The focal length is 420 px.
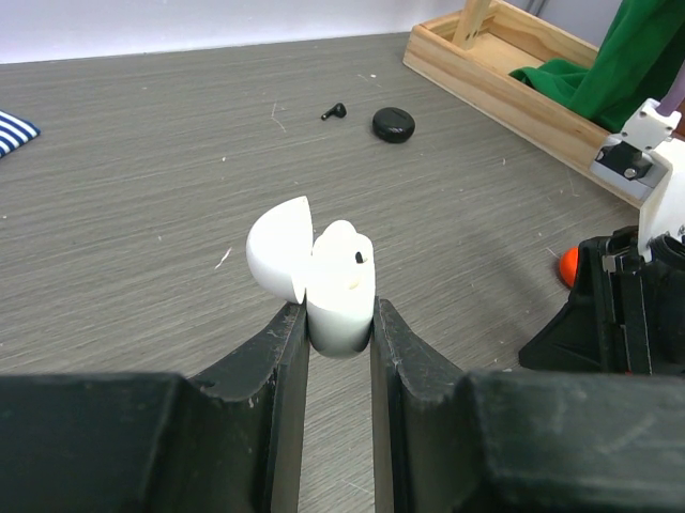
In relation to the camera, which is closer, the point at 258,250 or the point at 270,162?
the point at 258,250

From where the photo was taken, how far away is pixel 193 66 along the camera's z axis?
503 millimetres

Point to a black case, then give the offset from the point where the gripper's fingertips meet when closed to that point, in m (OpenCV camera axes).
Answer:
[393, 126], offset (0.059, -0.163, 0.315)

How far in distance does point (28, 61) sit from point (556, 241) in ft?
1.99

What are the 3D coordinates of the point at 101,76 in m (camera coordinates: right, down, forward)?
(-0.268, -0.202, 0.460)

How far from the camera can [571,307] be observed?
10.47 inches

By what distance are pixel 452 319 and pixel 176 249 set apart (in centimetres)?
23.1

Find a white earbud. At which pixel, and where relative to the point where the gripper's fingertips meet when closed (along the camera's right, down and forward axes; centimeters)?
[348, 257], offset (0.4, -1.7, -1.8)

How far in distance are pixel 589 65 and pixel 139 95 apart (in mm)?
631

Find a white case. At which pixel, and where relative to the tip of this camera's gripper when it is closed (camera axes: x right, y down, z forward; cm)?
(343, 321), offset (0.2, 0.1, -3.2)

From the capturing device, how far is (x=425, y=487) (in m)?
0.06

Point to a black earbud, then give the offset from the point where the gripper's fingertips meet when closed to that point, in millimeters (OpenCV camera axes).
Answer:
[334,110], offset (-7, -188, 336)

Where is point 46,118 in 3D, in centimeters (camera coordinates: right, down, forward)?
(-29.0, -13.7, 40.5)

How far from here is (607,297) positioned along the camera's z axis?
238mm

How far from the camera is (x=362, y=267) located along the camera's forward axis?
130mm

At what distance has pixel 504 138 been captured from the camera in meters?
0.52

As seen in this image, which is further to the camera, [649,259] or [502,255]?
[502,255]

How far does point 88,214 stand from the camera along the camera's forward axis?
34.4 cm

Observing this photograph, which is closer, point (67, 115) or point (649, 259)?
point (649, 259)

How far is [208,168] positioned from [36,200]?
14.3 centimetres

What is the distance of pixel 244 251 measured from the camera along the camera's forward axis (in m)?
0.35
